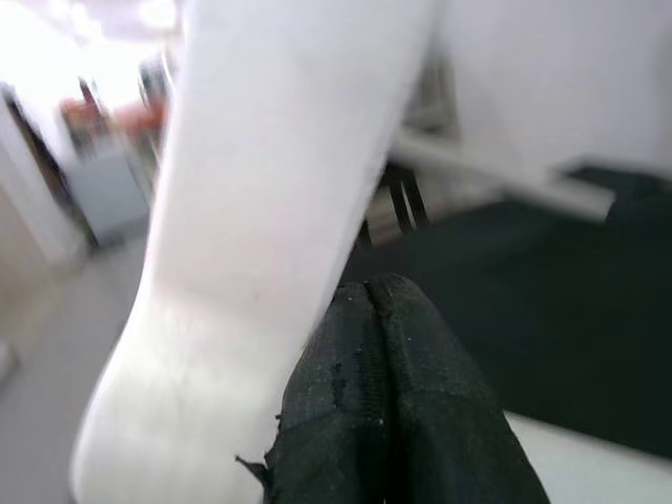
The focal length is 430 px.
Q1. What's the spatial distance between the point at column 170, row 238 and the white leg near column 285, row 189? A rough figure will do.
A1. Approximately 1 inch

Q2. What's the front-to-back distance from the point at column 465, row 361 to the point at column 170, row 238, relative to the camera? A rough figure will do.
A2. Approximately 1 inch

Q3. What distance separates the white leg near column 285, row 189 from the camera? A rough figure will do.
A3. Approximately 3 inches

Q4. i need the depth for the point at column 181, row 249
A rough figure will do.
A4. Approximately 4 inches

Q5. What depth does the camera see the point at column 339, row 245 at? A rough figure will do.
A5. Approximately 3 inches

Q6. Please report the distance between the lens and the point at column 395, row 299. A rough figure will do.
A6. Approximately 3 inches

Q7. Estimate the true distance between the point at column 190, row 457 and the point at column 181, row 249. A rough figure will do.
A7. Approximately 2 inches

